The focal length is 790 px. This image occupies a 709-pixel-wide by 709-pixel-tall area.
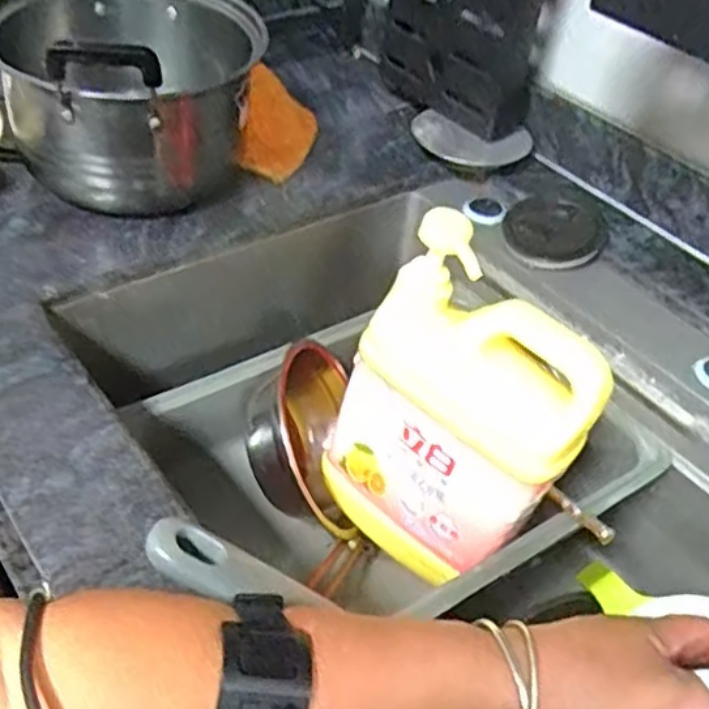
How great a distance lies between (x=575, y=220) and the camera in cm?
68.8

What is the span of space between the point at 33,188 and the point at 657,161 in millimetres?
527

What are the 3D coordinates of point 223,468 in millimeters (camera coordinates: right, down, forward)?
(-108, 95, 644)

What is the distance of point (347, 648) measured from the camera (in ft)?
1.023

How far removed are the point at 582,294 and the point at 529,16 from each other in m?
0.231

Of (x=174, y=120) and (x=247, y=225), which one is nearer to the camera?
(x=174, y=120)

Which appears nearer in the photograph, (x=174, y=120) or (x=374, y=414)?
(x=374, y=414)

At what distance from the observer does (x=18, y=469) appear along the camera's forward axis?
17.43 inches

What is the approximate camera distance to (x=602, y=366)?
447mm

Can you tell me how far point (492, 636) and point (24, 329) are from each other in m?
0.380

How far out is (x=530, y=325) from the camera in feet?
1.504

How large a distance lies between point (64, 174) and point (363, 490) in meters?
0.346

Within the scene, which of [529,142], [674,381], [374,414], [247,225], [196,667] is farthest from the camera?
[529,142]

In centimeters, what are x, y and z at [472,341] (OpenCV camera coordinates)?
(6.9, -0.6, 47.4)

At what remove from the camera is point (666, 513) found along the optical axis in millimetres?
619

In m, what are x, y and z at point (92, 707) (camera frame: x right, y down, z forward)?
(-0.098, 0.132, 0.280)

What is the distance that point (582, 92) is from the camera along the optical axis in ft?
2.435

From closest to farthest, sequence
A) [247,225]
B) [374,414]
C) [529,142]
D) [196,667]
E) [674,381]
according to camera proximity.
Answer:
[196,667] < [374,414] < [674,381] < [247,225] < [529,142]

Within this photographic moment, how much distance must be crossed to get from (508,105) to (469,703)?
23.17 inches

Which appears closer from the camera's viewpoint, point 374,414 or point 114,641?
point 114,641

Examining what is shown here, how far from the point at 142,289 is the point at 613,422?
376 millimetres

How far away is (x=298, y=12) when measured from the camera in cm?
89.5

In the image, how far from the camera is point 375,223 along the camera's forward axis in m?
0.735
